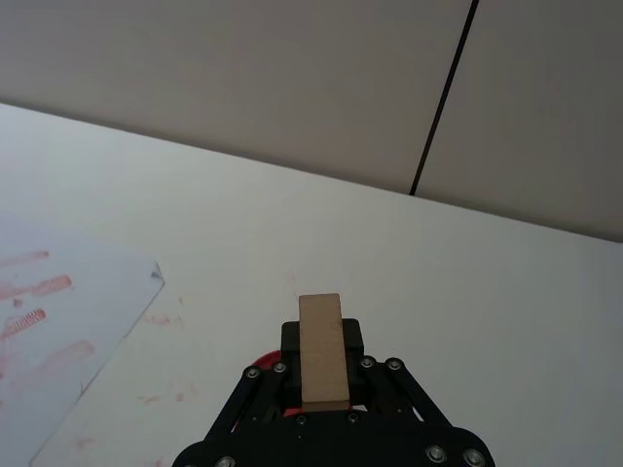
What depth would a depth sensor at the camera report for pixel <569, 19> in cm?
roughly 27.1 cm
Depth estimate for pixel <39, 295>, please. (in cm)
roughly 26.4 cm
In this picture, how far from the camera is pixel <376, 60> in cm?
roughly 32.1 cm
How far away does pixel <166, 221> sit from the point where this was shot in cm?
roughly 31.8 cm
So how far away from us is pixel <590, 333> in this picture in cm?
roughly 29.3 cm
